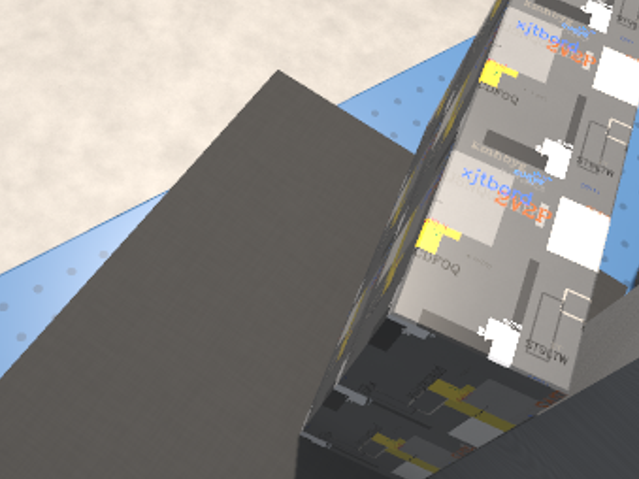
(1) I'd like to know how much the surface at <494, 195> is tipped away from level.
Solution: 0°
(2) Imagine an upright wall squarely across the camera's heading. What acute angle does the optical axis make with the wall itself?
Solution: 30°
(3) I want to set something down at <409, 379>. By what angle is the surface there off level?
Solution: 90°
